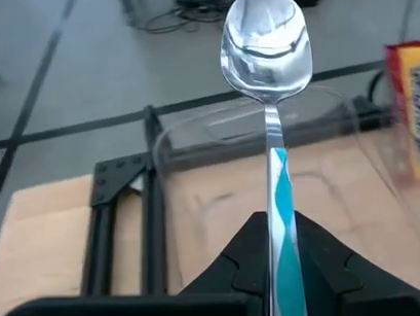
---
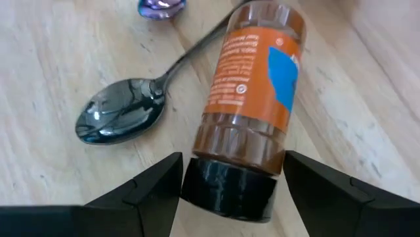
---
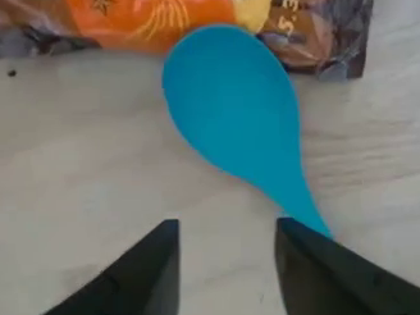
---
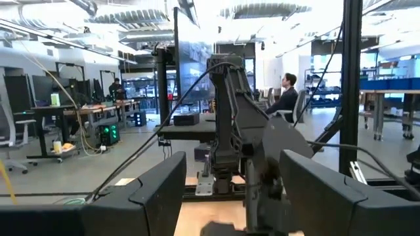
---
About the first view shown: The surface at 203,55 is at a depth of 7 feet.
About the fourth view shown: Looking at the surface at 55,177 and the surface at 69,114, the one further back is the surface at 69,114.
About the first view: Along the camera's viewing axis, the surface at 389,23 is 6 feet out.
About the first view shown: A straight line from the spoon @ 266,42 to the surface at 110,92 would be 6 feet long.
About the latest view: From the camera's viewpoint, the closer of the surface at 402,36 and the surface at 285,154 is the surface at 285,154.
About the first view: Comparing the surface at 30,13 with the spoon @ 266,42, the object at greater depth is the surface at 30,13.
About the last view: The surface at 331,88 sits 16 feet from the camera.
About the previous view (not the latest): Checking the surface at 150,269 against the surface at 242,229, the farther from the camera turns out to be the surface at 242,229.
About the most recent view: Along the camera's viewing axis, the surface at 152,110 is 18 feet out.
